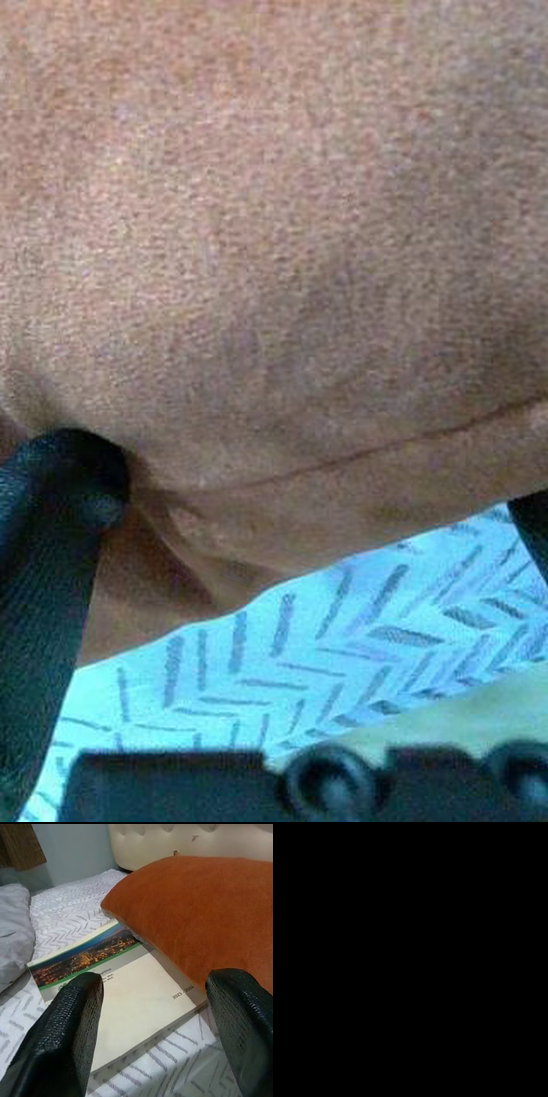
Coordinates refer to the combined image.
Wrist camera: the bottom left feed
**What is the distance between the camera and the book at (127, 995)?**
0.32 meters

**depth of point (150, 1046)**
0.26 meters

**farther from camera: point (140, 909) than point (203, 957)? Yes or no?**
yes

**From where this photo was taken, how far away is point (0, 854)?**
0.86 meters

